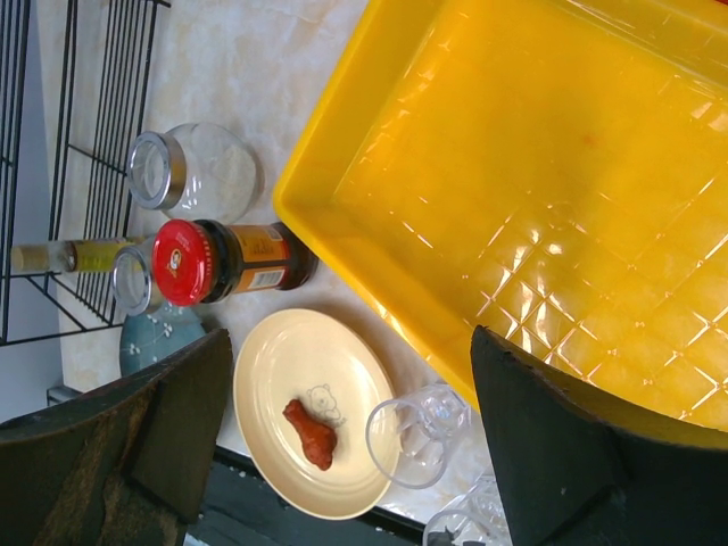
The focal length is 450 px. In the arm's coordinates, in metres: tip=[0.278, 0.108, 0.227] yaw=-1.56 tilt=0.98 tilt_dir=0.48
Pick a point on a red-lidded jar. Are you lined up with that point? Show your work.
Red-lidded jar: at (206, 261)
Going straight down, the gripper lands at: (517, 295)
Offset right in the image: about -0.185 m
Offset up in the image: about 0.023 m
Image right, in the arm's axes = (cos(yaw), sin(yaw)) = (cos(-1.56), sin(-1.56)) = (0.011, -1.000)
Image up, in the arm's axes = (-sin(yaw), cos(yaw)) = (1.000, 0.011)
Move = offset right * image right + offset up * image up = -0.185 * (0.011, -1.000) + 0.023 * (1.000, 0.011) = (0.021, 0.185) m
Target = tip + move = (0.278, 0.108) + (0.021, 0.185) = (0.299, 0.293) m
Length of the move = sqrt(0.021^2 + 0.185^2) = 0.186 m
Lined up (within 0.02 m)? 0.186 >= 0.02, so no
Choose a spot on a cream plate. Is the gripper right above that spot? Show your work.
Cream plate: at (302, 355)
Going straight down, the gripper lands at: (517, 295)
Offset right in the image: about -0.205 m
Offset up in the image: about -0.070 m
Image right, in the arm's axes = (cos(yaw), sin(yaw)) = (cos(-1.56), sin(-1.56)) = (0.011, -1.000)
Image up, in the arm's axes = (-sin(yaw), cos(yaw)) = (1.000, 0.011)
Move = offset right * image right + offset up * image up = -0.205 * (0.011, -1.000) + (-0.070) * (1.000, 0.011) = (-0.072, 0.204) m
Target = tip + move = (0.278, 0.108) + (-0.072, 0.204) = (0.206, 0.312) m
Length of the move = sqrt((-0.072)^2 + 0.204^2) = 0.216 m
Lined up (within 0.02 m)? 0.216 >= 0.02, so no
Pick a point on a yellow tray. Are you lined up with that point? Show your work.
Yellow tray: at (506, 167)
Going straight down, the gripper lands at: (517, 295)
Offset right in the image: about -0.008 m
Offset up in the image: about 0.094 m
Image right, in the arm's axes = (cos(yaw), sin(yaw)) = (cos(-1.56), sin(-1.56)) = (0.011, -1.000)
Image up, in the arm's axes = (-sin(yaw), cos(yaw)) = (1.000, 0.011)
Move = offset right * image right + offset up * image up = -0.008 * (0.011, -1.000) + 0.094 * (1.000, 0.011) = (0.094, 0.009) m
Target = tip + move = (0.278, 0.108) + (0.094, 0.009) = (0.372, 0.117) m
Length of the move = sqrt(0.094^2 + 0.009^2) = 0.094 m
Lined up (within 0.02 m)? 0.094 >= 0.02, so no
